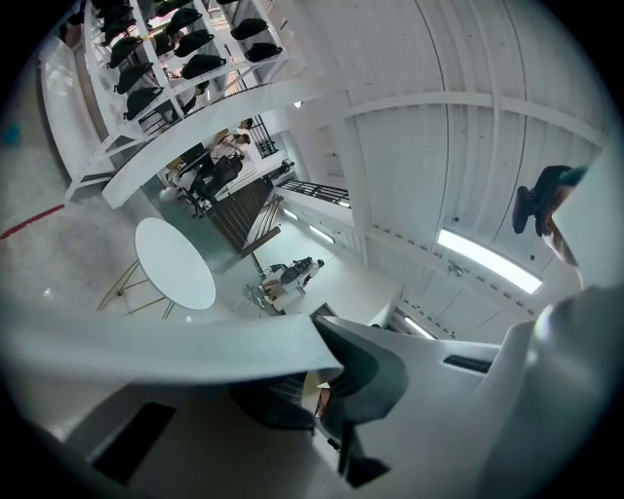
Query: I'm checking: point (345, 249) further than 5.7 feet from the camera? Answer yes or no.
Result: Yes.
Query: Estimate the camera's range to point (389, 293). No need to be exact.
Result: 10 feet.
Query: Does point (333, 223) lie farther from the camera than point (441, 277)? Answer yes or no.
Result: Yes.
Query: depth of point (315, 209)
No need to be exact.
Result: 13 feet.
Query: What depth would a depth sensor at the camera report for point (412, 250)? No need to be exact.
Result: 7 feet.
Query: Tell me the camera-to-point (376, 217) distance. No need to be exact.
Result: 8 feet.
